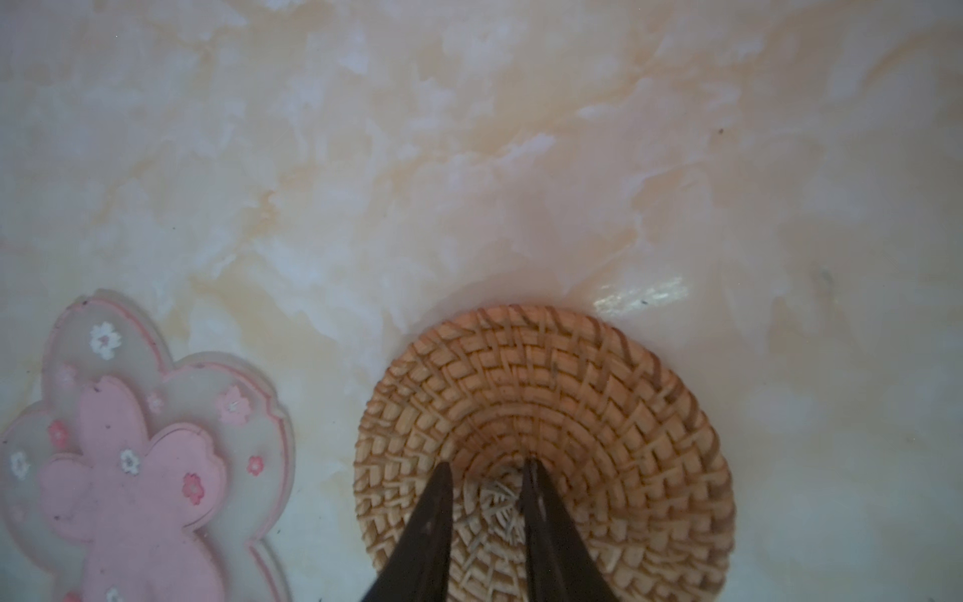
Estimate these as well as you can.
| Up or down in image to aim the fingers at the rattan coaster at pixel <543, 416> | up |
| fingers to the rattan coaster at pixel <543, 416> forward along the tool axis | 0.6 centimetres |
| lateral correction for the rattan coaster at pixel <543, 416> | right |
